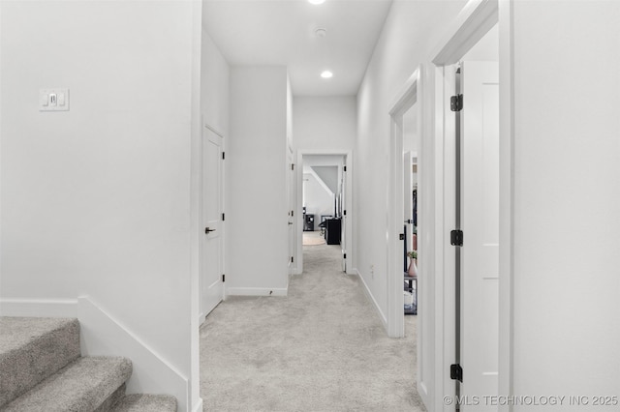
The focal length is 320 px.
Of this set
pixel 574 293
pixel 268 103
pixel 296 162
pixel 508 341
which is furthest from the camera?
pixel 296 162

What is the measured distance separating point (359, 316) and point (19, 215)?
287cm

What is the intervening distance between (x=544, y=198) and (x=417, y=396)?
159cm

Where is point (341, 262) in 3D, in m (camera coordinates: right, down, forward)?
(0.62, 1.12, 6.42)

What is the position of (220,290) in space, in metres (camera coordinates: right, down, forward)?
(-1.07, 1.01, 3.86)

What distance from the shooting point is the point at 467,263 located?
1685 millimetres

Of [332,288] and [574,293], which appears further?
[332,288]

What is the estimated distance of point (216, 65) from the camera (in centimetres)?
363

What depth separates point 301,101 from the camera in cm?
552

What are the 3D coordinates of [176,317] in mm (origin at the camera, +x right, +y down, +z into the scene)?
(-676, 568, 1646)

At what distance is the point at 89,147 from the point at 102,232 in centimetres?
45

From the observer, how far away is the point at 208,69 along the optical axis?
3354 millimetres

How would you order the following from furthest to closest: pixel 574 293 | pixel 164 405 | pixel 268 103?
1. pixel 268 103
2. pixel 164 405
3. pixel 574 293

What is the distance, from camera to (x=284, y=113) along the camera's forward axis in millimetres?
4172

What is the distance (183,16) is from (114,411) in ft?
6.43

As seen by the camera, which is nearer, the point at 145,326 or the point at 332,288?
the point at 145,326

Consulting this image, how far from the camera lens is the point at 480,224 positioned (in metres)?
1.69

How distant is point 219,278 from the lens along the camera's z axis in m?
3.83

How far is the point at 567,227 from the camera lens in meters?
0.84

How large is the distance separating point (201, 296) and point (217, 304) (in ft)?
1.87

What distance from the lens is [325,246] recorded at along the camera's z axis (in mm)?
9156

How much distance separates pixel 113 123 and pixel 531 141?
183 centimetres

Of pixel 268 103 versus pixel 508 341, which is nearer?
pixel 508 341
